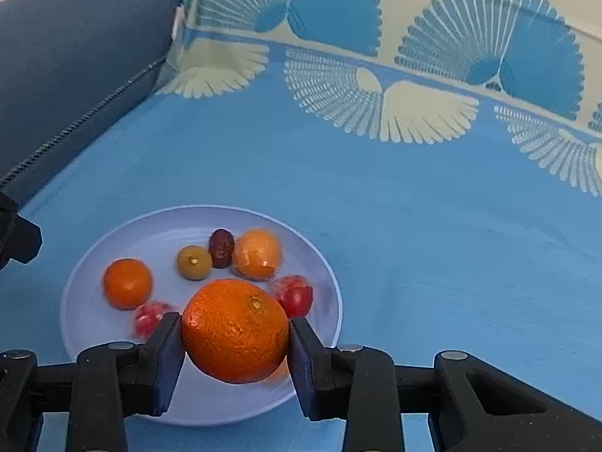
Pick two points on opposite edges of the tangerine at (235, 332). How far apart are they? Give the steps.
Physical span ≈ 3.2 cm
Opposite edges: (235, 279), (235, 383)
Apparent span = 383 - 279 = 104 px
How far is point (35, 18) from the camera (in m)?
0.458
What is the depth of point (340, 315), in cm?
32.0
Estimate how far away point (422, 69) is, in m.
0.599
